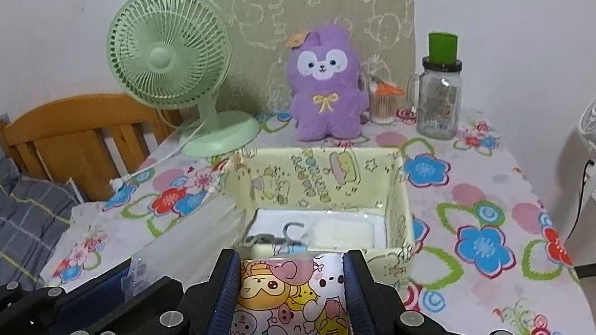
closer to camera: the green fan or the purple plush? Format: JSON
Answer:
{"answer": "green fan"}
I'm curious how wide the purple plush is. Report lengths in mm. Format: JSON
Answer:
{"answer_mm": 126}
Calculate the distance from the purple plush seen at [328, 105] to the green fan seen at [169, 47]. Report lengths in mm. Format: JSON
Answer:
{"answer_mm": 285}
